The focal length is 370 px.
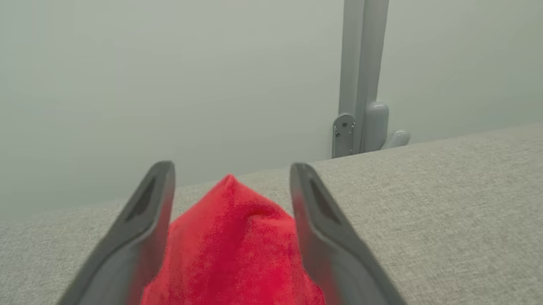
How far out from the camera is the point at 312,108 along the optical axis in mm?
600

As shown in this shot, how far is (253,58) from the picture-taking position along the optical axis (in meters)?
0.53

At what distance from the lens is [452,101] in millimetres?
672

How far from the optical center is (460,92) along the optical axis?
0.67 metres

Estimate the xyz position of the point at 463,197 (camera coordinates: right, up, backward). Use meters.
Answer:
(0.125, -0.030, -0.256)

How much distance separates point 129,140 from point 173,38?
0.17 metres

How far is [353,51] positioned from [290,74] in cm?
10.2

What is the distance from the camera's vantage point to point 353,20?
21.31 inches

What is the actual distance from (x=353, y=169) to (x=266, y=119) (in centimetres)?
29.9

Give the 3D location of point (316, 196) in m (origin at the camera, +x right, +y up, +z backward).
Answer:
(0.011, -0.011, -0.095)

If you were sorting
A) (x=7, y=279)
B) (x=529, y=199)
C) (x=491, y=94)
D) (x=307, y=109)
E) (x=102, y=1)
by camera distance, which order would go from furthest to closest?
(x=491, y=94) > (x=307, y=109) > (x=102, y=1) > (x=529, y=199) > (x=7, y=279)

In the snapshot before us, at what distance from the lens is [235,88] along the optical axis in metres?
0.55

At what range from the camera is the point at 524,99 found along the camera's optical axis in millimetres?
708

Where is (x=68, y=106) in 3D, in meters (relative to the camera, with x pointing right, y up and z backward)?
(-0.290, 0.067, -0.487)

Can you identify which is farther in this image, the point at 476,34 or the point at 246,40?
the point at 476,34

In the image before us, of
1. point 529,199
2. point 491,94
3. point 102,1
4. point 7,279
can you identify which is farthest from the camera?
point 491,94

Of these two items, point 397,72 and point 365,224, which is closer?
point 365,224

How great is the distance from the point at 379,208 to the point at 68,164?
47.9 centimetres

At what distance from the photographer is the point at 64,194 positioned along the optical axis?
21.79 inches

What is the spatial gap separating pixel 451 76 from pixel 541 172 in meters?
0.41

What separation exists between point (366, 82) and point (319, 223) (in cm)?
55.6

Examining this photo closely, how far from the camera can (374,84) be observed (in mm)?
614
